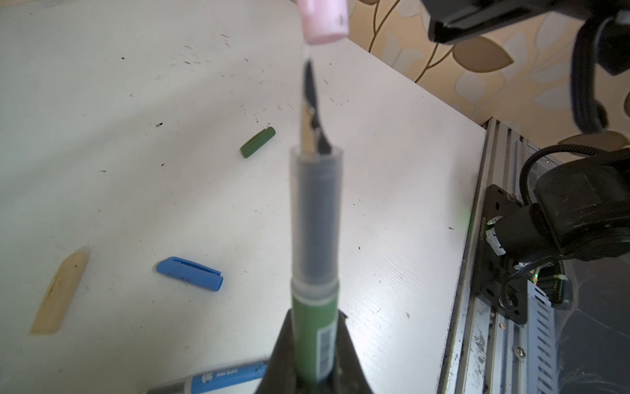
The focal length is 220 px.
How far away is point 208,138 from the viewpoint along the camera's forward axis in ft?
0.940

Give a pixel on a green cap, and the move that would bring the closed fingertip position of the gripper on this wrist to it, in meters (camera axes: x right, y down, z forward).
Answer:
(258,142), offset (-0.075, -0.118, 0.198)

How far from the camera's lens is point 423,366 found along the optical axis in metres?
0.228

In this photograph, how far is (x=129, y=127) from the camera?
0.874 feet

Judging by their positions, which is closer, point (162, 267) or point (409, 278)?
point (162, 267)

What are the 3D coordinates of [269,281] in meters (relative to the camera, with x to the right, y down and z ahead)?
(-0.047, 0.082, 0.227)

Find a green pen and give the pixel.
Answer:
(315, 239)

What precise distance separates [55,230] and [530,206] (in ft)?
1.709

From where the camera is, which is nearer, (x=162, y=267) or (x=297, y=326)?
(x=297, y=326)

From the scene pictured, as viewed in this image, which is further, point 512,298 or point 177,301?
point 512,298

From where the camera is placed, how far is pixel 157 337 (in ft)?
0.610

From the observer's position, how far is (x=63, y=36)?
0.306 meters

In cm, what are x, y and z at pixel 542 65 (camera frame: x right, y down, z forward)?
(42.6, -23.0, 41.2)

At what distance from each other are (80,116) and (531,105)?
75.7 centimetres

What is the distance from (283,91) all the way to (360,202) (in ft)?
0.701

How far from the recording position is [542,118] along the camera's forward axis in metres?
0.460

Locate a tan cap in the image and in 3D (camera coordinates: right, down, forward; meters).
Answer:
(59,290), at (-0.207, 0.071, 0.177)

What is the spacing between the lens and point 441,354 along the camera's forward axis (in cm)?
23.8

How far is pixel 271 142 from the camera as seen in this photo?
0.310 meters

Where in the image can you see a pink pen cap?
[324, 20]

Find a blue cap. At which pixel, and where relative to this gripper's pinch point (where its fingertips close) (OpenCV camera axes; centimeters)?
(190, 273), offset (-11.5, 1.6, 11.0)

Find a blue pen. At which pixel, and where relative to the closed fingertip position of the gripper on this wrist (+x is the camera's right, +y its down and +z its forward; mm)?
[221,377], offset (-74, 86, 83)

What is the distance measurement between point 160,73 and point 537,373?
599mm
